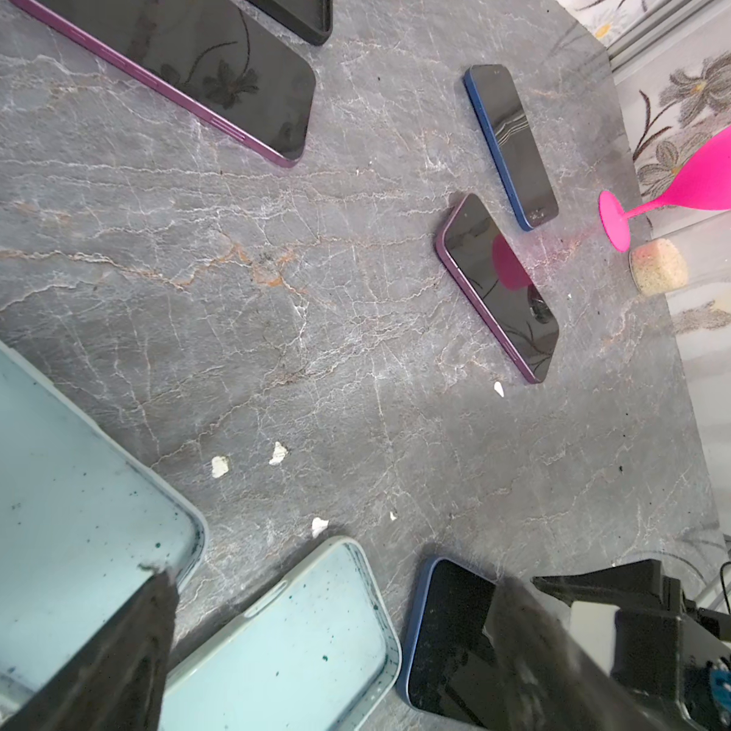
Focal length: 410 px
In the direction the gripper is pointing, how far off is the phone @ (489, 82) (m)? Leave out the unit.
0.378
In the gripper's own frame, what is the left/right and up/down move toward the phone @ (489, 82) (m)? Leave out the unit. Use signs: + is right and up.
(0.147, 0.133)
